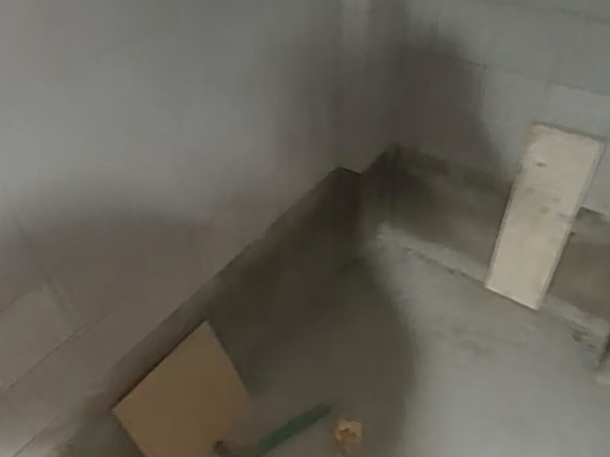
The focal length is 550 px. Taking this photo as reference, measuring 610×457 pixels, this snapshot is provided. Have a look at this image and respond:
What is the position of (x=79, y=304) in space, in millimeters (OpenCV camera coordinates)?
(-384, 129, 907)

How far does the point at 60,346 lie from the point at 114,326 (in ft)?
0.319

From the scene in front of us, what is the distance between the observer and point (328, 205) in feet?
5.822

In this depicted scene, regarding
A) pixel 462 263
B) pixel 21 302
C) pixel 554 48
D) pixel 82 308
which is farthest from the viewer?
pixel 462 263

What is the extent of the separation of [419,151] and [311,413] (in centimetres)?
75.7

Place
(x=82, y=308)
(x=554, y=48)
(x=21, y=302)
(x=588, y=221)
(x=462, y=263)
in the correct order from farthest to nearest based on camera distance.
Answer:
(x=462, y=263) → (x=588, y=221) → (x=554, y=48) → (x=82, y=308) → (x=21, y=302)

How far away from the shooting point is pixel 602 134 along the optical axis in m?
1.235

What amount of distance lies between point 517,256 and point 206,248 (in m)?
0.901

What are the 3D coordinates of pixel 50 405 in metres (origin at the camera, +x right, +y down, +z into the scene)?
(-0.465, 0.324, 0.972)

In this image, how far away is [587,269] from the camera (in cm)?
142.5

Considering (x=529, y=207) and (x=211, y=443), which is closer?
(x=211, y=443)

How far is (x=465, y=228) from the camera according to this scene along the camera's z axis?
1.616 metres

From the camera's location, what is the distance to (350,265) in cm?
188.7

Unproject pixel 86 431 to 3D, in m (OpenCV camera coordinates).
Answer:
(-0.444, 0.413, 1.085)

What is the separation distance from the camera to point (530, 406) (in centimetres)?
141.6

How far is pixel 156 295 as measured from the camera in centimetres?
101.0

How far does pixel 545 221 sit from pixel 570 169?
16.6cm

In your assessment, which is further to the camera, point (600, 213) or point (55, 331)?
point (600, 213)

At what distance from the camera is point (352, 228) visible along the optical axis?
1.800 m

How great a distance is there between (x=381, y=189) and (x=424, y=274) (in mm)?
304

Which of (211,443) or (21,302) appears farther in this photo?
(211,443)

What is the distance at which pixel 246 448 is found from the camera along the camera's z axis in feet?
4.322

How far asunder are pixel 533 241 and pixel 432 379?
45.5cm
